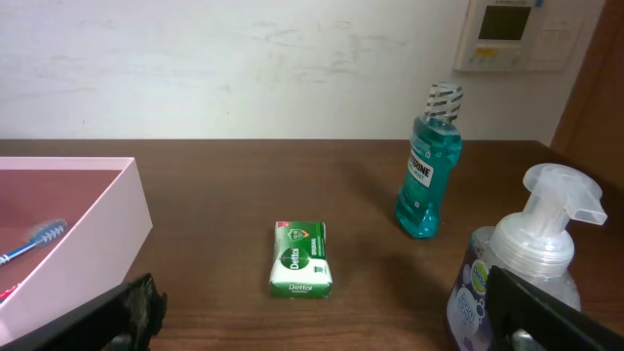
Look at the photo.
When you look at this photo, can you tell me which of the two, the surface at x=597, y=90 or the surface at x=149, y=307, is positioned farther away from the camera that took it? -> the surface at x=597, y=90
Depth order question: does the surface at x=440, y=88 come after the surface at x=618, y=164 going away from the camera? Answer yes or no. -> no
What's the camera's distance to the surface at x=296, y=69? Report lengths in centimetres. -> about 56.8 centimeters
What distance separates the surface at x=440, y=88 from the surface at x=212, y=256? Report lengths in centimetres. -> about 29.3 centimeters
